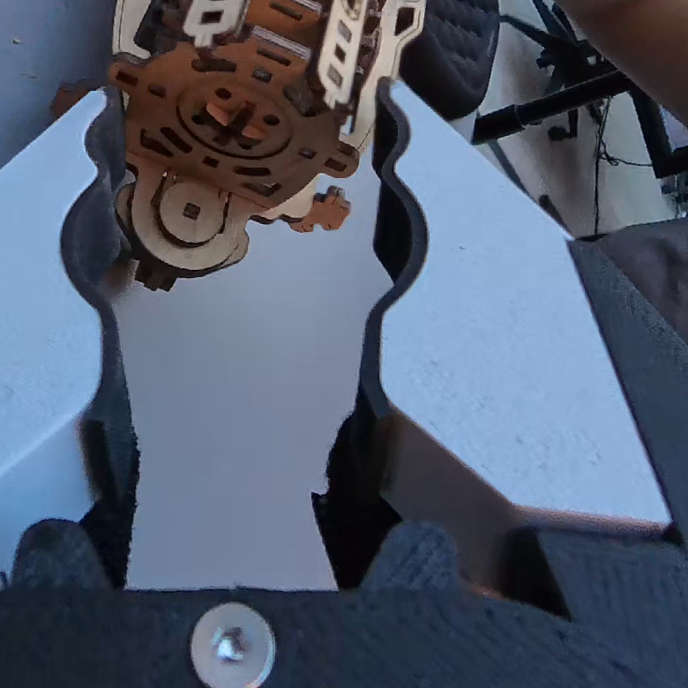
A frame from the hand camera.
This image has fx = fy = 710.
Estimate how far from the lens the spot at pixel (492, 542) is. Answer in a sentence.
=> The range from the camera to the spot at pixel (492, 542) is 7.3 centimeters.
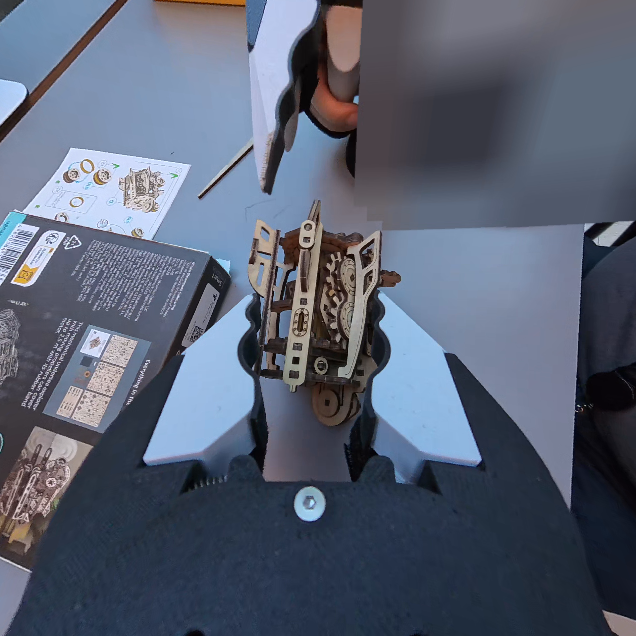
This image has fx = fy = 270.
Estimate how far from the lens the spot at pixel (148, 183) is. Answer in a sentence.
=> The range from the camera to the spot at pixel (148, 183) is 25.9 centimeters.
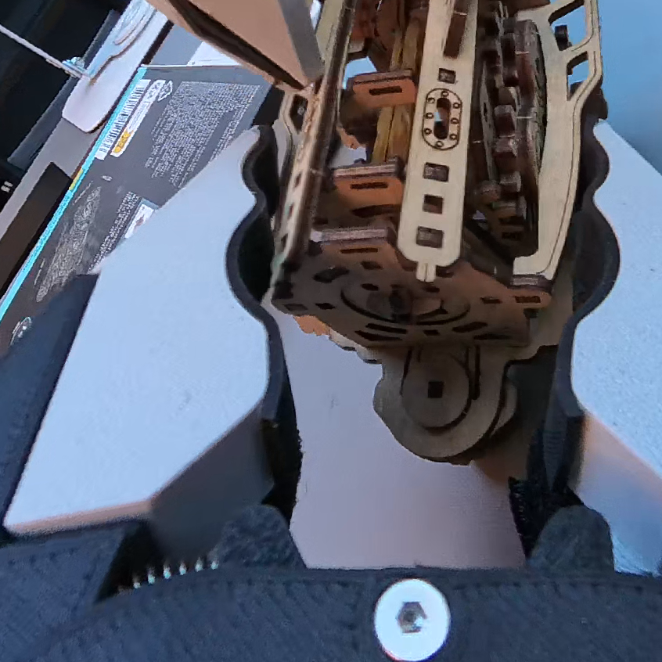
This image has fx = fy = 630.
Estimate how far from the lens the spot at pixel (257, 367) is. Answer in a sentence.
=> The range from the camera to the spot at pixel (257, 367) is 8.2 centimeters.
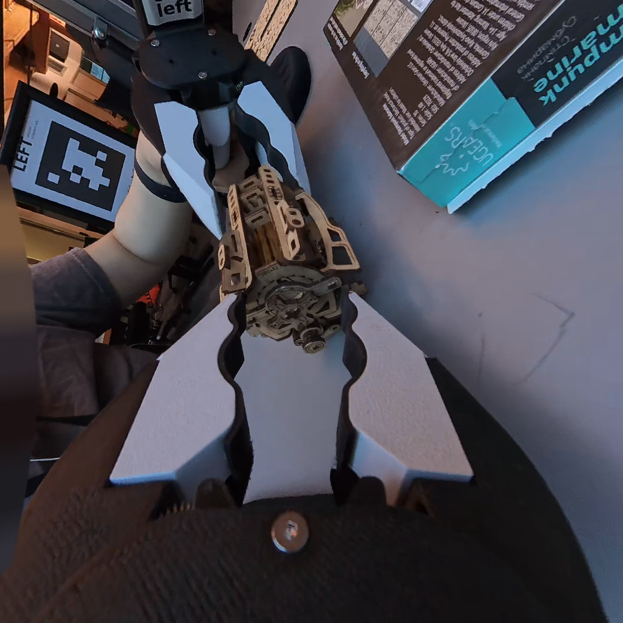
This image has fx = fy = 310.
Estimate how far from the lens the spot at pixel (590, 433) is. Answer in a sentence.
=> The range from the camera to the spot at pixel (590, 433) is 9.7 centimeters.
